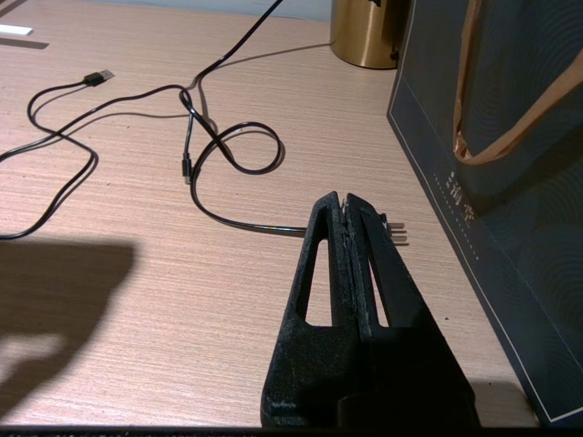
From where this photo was taken, how far away is the spot at (451, 198)? No need to be exact.
=> It's roughly 13 inches from the lens.
From where this photo was taken, how far away is the spot at (228, 82)? No need to be exact.
=> It's roughly 19 inches from the lens.
From where this photo was taken, how far away is the spot at (563, 42)? No need to be exact.
=> It's roughly 7 inches from the lens.
From where this photo was taken, how far away is the spot at (269, 136)? No need to be exact.
=> It's roughly 17 inches from the lens.
From where this photo was taken, how far away is the spot at (214, 237)? No need to be exact.
=> It's roughly 14 inches from the lens.
From where this photo was taken, how far away is the spot at (378, 37)? No need to be exact.
=> It's roughly 19 inches from the lens.
Depth to the spot at (31, 260), please. No need to be exact.
=> Somewhere near 13 inches.
